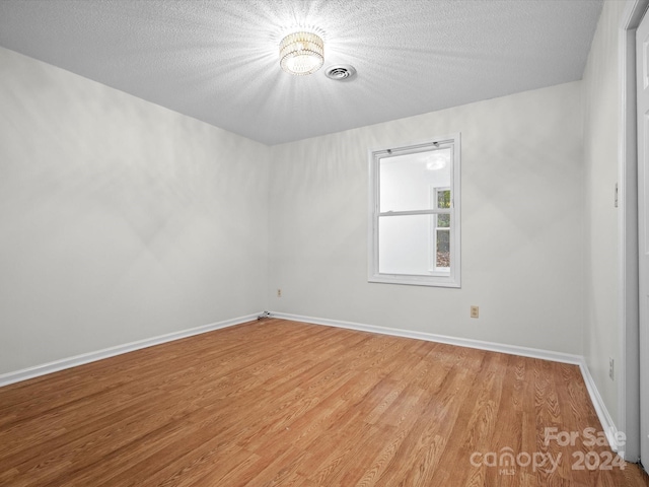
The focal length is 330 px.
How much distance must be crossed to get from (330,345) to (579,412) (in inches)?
80.6

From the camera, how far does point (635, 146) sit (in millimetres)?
1590

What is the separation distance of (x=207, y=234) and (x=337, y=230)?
1.62 metres

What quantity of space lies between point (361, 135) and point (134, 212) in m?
2.72

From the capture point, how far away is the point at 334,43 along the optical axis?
2.43 metres

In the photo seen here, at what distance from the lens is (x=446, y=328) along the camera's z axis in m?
3.52

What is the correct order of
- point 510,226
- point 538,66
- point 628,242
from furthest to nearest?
point 510,226 > point 538,66 > point 628,242

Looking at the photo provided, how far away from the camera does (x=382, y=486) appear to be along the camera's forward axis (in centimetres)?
141

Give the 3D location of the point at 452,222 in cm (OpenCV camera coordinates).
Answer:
(138, -22, 355)

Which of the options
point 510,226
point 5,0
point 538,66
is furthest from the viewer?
point 510,226

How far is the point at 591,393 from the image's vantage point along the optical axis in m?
2.24

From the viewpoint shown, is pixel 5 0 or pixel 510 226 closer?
pixel 5 0

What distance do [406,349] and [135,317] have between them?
2.71 metres

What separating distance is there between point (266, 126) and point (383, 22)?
2215 millimetres

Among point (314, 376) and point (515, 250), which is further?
point (515, 250)

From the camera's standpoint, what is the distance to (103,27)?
226cm

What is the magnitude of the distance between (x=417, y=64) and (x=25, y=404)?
3724 millimetres

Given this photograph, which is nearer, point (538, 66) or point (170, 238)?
point (538, 66)

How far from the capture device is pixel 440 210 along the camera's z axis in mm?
3670

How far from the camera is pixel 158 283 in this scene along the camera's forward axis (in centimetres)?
350

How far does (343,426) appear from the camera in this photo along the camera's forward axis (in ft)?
6.16

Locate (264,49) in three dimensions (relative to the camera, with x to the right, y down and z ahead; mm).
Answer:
(-458, -1475, 2514)

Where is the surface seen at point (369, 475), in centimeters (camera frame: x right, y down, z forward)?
(20, 104, 148)
